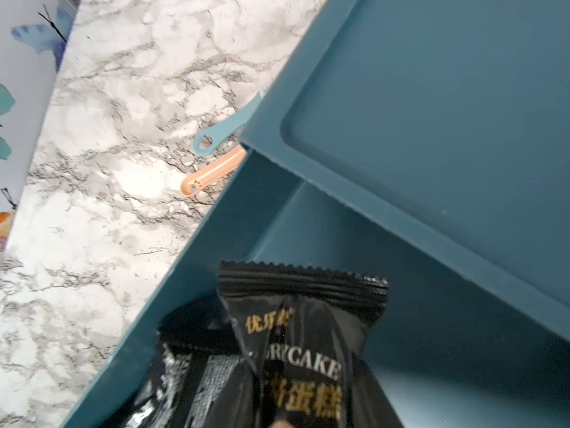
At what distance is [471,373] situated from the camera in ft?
0.417

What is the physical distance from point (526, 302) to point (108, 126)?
1.583 ft

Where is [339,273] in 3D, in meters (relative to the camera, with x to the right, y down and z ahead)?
(0.017, 0.017, 0.091)

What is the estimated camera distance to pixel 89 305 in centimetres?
36.6

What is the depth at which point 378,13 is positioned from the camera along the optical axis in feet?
0.323

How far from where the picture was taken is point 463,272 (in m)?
0.076

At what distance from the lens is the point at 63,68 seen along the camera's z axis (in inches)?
18.49

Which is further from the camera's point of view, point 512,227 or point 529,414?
point 529,414

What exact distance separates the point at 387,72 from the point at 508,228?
5.5 cm

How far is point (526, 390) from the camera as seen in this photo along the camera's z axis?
121 millimetres

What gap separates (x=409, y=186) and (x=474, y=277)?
0.092 feet

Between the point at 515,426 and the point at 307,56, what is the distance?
158 millimetres

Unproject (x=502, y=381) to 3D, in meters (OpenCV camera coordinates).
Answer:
(0.092, 0.066, 0.124)

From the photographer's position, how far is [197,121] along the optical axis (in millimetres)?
384

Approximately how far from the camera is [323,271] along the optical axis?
91 mm

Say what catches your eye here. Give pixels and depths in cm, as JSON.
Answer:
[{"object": "black cookie packet", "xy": [302, 353], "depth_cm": 7.8}, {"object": "blue handle", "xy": [224, 131], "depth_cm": 34.2}]

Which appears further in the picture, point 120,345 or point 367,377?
point 120,345

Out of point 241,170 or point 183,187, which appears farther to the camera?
point 183,187
